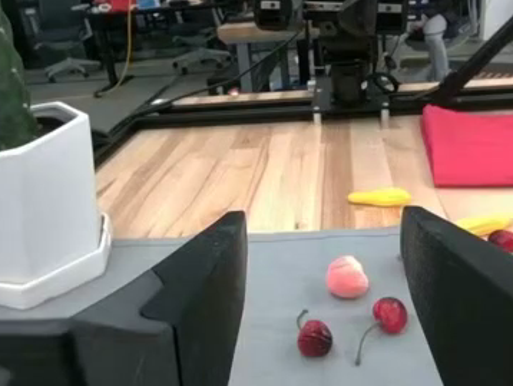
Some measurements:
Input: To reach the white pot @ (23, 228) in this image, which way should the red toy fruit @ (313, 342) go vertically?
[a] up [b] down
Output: a
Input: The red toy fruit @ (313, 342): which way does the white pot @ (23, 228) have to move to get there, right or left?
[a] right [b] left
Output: a
